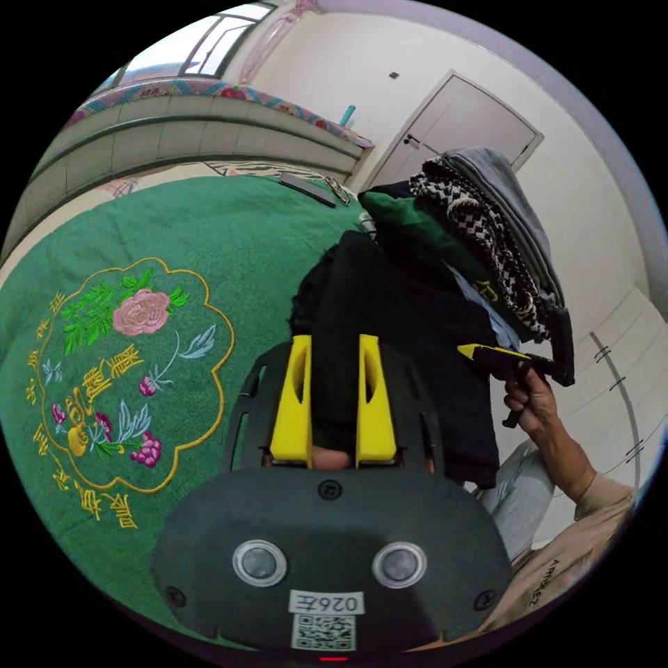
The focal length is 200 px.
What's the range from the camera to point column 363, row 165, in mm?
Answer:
1709mm
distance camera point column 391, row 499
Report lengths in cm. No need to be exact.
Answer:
4cm
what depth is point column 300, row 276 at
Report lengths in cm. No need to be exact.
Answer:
29cm
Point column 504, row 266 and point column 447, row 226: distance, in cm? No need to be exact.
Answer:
14cm
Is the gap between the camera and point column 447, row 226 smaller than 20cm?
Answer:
no
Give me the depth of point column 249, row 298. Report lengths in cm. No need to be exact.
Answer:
23cm
